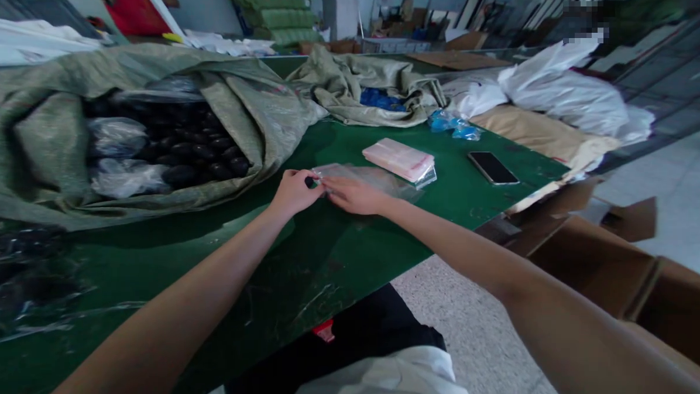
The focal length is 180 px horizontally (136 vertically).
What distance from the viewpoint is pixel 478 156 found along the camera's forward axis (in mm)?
528

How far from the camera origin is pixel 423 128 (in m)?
0.663

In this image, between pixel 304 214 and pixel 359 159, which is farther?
pixel 359 159

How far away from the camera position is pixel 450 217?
387 mm

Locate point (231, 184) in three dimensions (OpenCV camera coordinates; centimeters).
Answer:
(-23.2, -3.2, 37.0)

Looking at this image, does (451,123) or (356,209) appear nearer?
(356,209)

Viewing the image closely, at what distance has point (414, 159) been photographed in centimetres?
44.4

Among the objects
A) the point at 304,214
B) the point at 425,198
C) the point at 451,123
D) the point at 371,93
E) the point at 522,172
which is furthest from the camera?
the point at 371,93

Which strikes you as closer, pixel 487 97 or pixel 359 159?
pixel 359 159

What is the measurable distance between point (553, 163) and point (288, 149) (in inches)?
32.24

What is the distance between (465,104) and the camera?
33.23 inches

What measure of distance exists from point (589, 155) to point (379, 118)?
1018 mm

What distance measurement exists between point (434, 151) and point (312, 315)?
1.990ft

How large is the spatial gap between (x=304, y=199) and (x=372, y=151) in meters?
0.256

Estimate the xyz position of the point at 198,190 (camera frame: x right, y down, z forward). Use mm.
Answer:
(-276, -16, 349)

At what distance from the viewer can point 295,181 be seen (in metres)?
0.346

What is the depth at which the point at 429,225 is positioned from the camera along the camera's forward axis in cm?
28.9

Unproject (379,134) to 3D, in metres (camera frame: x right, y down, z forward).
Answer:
(0.105, -0.285, 0.621)

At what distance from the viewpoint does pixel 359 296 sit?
28.3 centimetres

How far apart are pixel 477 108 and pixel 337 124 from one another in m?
0.746

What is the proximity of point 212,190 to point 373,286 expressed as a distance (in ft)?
1.200

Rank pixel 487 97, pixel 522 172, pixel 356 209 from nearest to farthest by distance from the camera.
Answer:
pixel 356 209
pixel 522 172
pixel 487 97

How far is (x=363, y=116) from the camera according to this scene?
0.611m
